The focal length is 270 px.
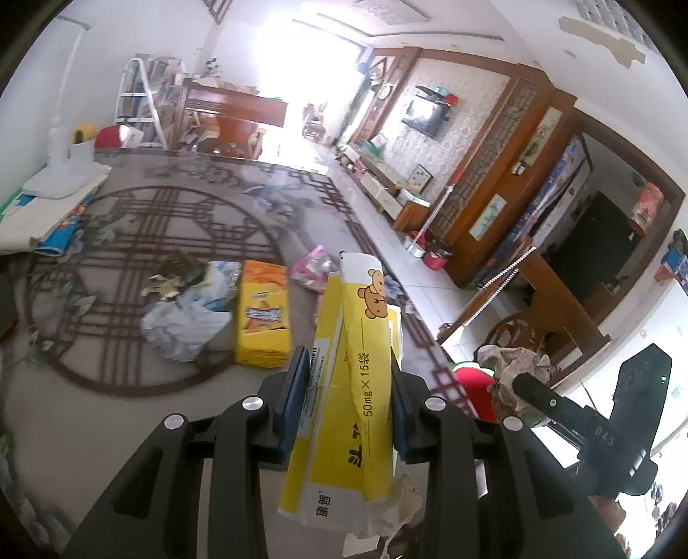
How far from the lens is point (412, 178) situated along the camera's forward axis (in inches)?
115.63

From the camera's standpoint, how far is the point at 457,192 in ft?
7.68

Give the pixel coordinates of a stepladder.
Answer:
[138, 103]

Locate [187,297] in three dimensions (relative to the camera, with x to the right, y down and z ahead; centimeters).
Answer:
(-17.6, 0.9, 26.1)

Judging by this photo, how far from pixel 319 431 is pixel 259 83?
154.51 inches

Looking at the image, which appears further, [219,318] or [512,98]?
[512,98]

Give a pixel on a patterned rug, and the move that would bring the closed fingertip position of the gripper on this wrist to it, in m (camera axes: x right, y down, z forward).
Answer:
(129, 241), offset (-0.319, -0.107, 0.163)

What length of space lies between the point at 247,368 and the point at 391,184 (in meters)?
2.91

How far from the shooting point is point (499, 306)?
2578mm

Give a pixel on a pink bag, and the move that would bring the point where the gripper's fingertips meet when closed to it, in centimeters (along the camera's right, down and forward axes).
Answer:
(312, 269), offset (-4.8, -6.5, 26.8)

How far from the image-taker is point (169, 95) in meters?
0.91

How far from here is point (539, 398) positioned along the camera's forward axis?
0.14m

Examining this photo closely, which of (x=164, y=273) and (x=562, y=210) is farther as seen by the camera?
(x=562, y=210)

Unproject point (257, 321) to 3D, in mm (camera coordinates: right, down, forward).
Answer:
(-91, 34, 268)

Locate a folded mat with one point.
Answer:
(43,215)

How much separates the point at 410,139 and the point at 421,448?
12.016 ft

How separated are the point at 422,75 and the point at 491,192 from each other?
223.8 centimetres

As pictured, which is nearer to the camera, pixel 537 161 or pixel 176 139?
pixel 176 139

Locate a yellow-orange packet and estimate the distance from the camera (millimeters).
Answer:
(262, 318), 274 millimeters

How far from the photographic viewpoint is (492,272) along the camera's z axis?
242.5 centimetres

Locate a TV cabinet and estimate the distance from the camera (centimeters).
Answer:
(387, 189), 281.3 centimeters

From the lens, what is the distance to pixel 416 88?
2791 mm

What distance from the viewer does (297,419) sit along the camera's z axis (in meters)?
0.08
